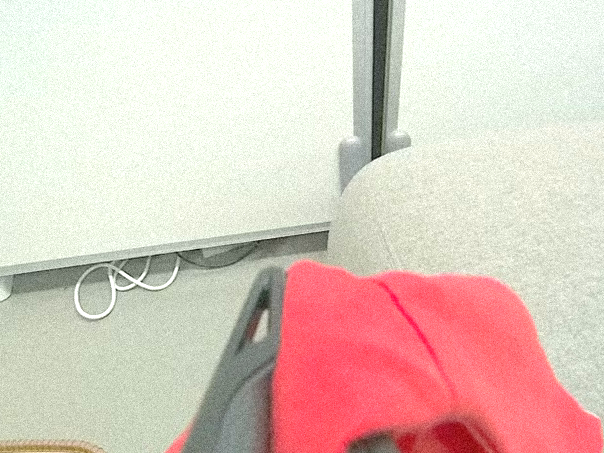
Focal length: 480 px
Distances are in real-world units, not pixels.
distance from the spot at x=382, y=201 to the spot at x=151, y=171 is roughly 18.7 inches
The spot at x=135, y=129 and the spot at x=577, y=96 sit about 28.4 inches from each other.
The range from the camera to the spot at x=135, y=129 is 29.1 inches.
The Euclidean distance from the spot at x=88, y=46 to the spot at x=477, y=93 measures 23.2 inches.
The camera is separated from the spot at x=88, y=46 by 26.2 inches.
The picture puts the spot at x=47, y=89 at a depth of 27.1 inches.
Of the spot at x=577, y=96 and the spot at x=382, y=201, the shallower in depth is the spot at x=382, y=201.
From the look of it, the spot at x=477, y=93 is 30.7 inches from the camera.
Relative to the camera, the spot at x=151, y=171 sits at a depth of 30.8 inches.
